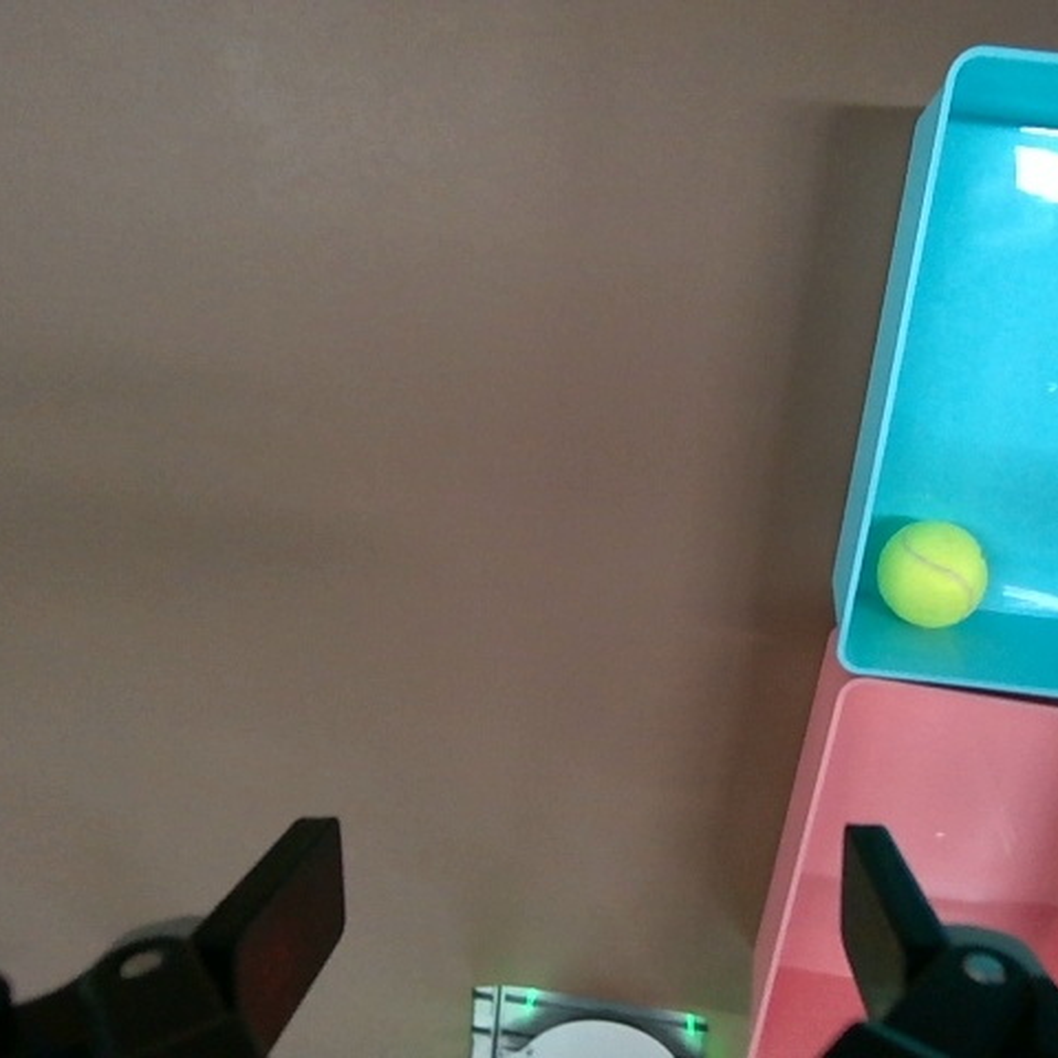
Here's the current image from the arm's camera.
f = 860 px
Query: Between the ball and the pink bin, which is nearer the lens?
Result: the ball
Query: The ball less wide than 0.1 m?
Result: yes
